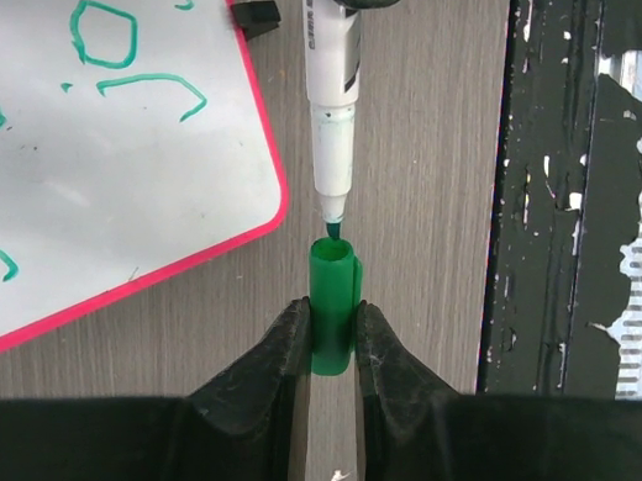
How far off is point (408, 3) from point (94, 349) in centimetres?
31.8

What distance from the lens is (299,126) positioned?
0.360 metres

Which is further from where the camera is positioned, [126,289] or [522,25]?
[522,25]

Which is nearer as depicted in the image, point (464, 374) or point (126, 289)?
point (126, 289)

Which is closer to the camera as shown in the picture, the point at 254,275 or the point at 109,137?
the point at 109,137

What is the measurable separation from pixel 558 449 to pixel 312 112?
8.1 centimetres

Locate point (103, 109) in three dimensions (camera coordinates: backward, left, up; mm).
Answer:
(-257, 103, 62)

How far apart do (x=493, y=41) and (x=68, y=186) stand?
0.282 meters

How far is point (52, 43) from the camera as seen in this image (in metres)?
0.241

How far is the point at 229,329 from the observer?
0.375m

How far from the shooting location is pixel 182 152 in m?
0.288

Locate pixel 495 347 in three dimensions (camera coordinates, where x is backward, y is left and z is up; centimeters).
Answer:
(-38.6, -12.9, -7.9)

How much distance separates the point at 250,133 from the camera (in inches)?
12.79

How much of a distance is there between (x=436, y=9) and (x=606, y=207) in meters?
0.184

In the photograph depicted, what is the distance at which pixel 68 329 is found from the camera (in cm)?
36.9

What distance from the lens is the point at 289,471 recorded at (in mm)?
87

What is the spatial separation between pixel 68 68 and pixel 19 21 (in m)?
0.025

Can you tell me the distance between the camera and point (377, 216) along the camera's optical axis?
1.216 feet

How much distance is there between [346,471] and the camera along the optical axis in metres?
0.394

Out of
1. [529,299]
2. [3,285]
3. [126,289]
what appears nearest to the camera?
[3,285]

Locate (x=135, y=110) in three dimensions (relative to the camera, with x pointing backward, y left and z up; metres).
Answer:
(-0.269, 0.092, 0.065)

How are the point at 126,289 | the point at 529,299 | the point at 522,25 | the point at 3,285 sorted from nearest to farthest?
1. the point at 3,285
2. the point at 126,289
3. the point at 522,25
4. the point at 529,299

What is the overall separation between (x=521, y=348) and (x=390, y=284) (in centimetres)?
11.0
